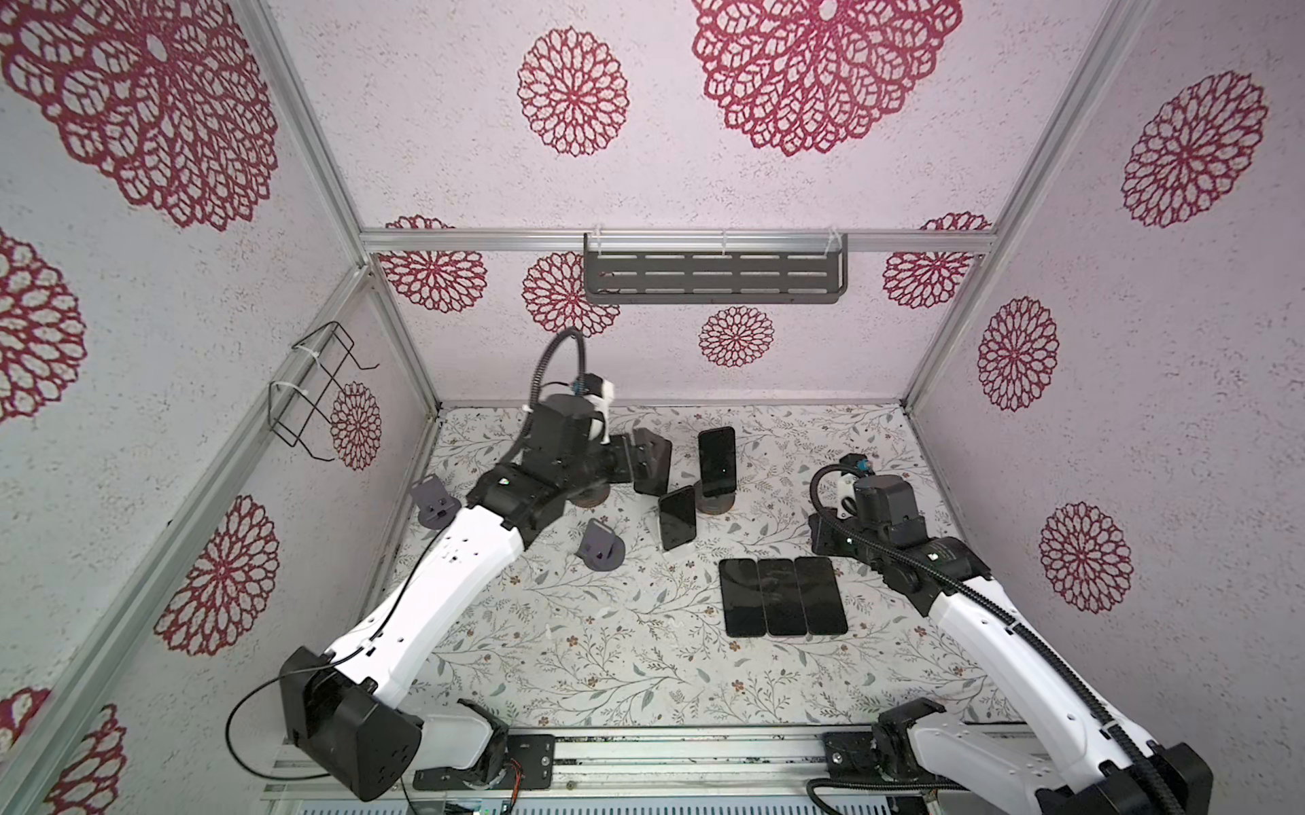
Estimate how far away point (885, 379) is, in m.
1.250
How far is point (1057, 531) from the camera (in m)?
0.852
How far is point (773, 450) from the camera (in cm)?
115.5
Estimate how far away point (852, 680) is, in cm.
83.6
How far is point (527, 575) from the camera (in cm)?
95.5
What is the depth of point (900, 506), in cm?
58.9
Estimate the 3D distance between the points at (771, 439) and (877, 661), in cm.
51.2
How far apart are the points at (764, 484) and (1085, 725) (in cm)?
69.8
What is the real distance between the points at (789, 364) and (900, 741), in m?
0.801
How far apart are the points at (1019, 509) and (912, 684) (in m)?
0.385
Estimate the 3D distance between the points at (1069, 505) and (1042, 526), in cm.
6.6
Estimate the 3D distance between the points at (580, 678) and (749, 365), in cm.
77.7
